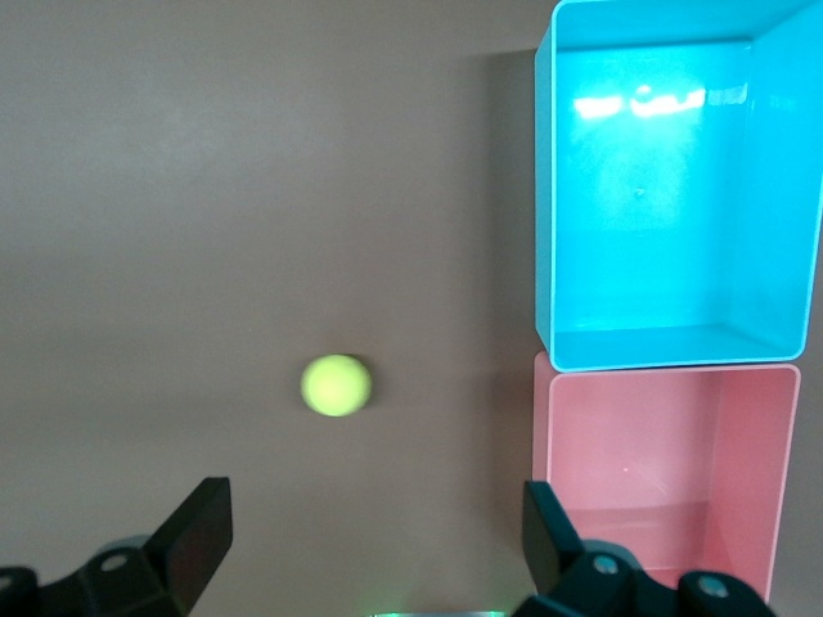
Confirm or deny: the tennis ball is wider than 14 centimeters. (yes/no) no
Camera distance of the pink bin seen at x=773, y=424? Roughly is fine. 50 centimeters
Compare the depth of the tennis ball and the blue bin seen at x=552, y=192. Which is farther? the tennis ball
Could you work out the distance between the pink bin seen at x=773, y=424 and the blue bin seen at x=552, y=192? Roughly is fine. 34 centimeters
